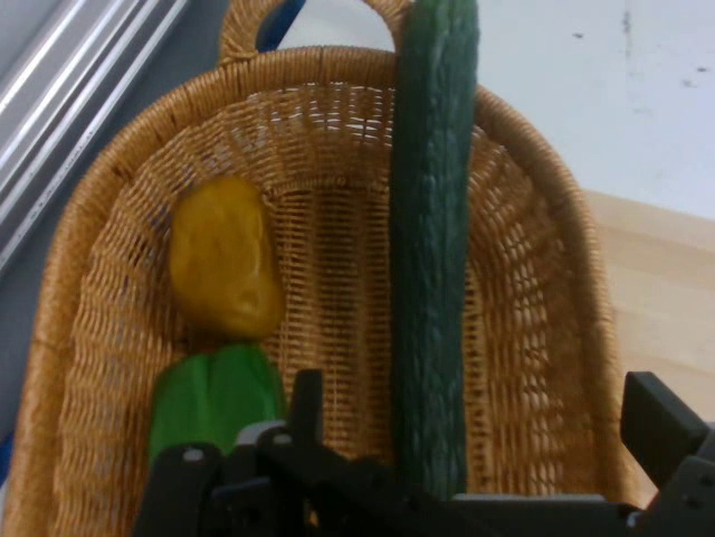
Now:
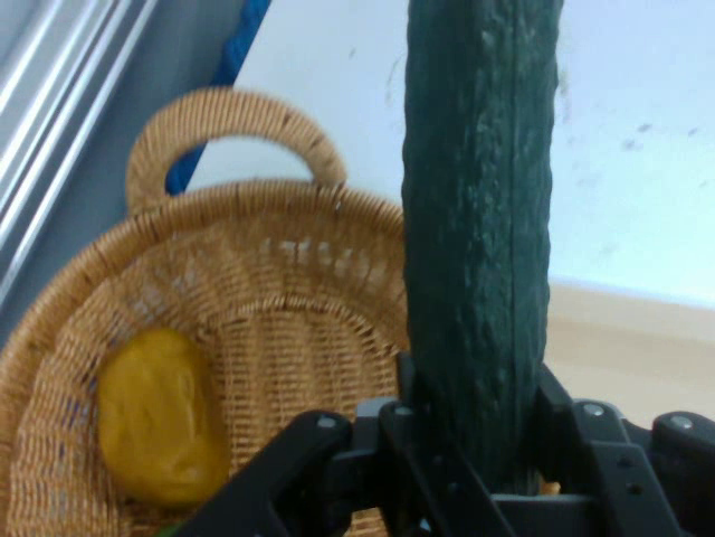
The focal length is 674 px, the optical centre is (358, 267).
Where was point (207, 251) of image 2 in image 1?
[281, 119]
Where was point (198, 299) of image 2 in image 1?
[265, 167]
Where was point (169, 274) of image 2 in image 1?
[243, 137]
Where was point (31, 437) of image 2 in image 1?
[103, 259]
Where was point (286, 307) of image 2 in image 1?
[347, 186]
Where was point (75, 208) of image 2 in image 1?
[140, 105]
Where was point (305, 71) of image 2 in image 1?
out of view
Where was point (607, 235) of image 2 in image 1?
[660, 157]
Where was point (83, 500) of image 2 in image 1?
[140, 332]
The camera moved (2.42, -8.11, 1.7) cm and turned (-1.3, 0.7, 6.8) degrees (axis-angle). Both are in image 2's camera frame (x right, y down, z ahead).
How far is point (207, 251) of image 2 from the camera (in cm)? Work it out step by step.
Same point in image 1: (281, 119)
Lens distortion: small
With the camera's turn undone = (281, 119) rotated by (1.3, -0.7, -6.8) degrees = (254, 113)
Parallax in y = 113 - 251 = -138 px
Pixels from centre = 113 - 267 = -154 px
Depth = (focal length · move down - pixels from centre · move ahead) / parallax = (674 · (-8.11) - (-154) · 1.7) / (-138) = (-5466.14 - (-261.8)) / (-138) = -5204.34 / (-138) = 37.7 cm
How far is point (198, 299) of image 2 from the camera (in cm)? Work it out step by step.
Same point in image 1: (265, 167)
Lens distortion: small
With the camera's turn undone = (265, 167) rotated by (1.3, -0.7, -6.8) degrees = (244, 163)
Parallax in y = 163 - 299 = -136 px
Pixels from centre = 163 - 267 = -104 px
Depth = (focal length · move down - pixels from centre · move ahead) / parallax = (674 · (-8.11) - (-104) · 1.7) / (-136) = (-5466.14 - (-176.8)) / (-136) = -5289.34 / (-136) = 38.9 cm
